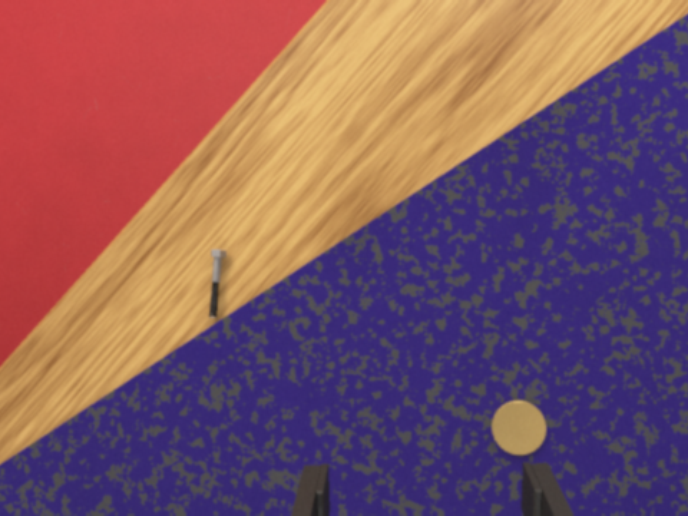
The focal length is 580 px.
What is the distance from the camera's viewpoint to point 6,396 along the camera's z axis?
276mm

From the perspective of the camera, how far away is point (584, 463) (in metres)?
0.237

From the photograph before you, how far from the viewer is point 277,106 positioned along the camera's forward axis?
0.265m

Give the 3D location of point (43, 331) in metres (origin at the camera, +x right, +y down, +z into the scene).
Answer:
(-0.138, 0.034, 0.275)

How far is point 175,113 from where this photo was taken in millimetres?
947

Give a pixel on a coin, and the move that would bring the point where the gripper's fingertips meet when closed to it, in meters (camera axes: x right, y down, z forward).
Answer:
[519, 427], offset (0.050, 0.003, 0.067)

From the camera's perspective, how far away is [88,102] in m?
0.968

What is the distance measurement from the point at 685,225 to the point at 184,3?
0.915 m

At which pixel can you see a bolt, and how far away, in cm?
[215,280], 26.0 cm

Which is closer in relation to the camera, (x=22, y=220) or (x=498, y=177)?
(x=498, y=177)

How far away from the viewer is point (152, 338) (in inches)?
10.54

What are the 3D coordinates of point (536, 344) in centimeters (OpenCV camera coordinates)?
(8.3, 3.7, 24.2)

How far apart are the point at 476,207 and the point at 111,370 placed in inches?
7.10

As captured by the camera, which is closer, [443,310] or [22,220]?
[443,310]

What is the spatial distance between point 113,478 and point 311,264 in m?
0.130

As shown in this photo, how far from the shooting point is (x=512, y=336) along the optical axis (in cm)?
24.3

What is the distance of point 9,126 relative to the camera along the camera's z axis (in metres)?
0.984

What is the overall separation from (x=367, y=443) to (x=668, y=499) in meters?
0.128
